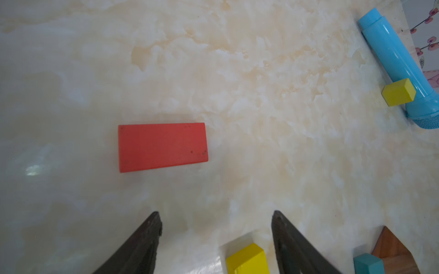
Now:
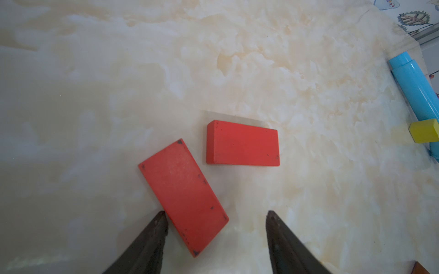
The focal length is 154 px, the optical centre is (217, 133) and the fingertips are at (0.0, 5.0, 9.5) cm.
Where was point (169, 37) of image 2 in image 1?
[64, 37]
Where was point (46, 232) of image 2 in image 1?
out of view
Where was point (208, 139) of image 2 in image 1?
[119, 146]
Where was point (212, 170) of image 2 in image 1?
[132, 176]
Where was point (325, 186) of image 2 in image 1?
[277, 169]
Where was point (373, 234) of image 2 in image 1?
[335, 208]
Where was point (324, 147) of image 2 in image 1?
[275, 129]
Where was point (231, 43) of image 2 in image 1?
[149, 31]
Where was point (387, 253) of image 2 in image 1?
[351, 224]
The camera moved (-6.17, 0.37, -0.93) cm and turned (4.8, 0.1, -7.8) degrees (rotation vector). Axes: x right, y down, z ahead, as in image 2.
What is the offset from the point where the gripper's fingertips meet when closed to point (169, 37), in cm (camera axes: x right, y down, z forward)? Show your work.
Same point in image 1: (64, 37)
Lens distortion: small
Without the rotation = (64, 37) rotated by (-4.8, -0.1, 7.8) degrees = (84, 35)
Disparity in x = 84 - 169 = -85 px
Pixels from centre = 84 - 217 = -133 px
Depth = (focal length · move right - pixels from centre · move ahead) / disparity = (154 · (-6.17) - (-133) · (-0.93)) / (-85) = (-950.18 - 123.69) / (-85) = -1073.87 / (-85) = 12.6 cm
Right of the camera ≈ -3.9 cm
Down from the camera ≈ -7.4 cm
Offset = (right, down, depth) - fingertips = (-3.9, -7.4, 12.6) - (0.0, 5.0, 9.5) = (-3.9, -12.4, 3.1) cm
Between the fingers? no
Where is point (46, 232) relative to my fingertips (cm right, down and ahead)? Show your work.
Same point in image 1: out of view, so can't triangulate
Estimated depth ≈ 7.6 cm
Right of the camera ≈ -8.4 cm
Down from the camera ≈ 4.6 cm
Offset = (right, down, depth) - fingertips = (-8.4, 4.6, 7.6) - (0.0, 5.0, 9.5) = (-8.4, -0.4, -1.9) cm
Between the fingers? no
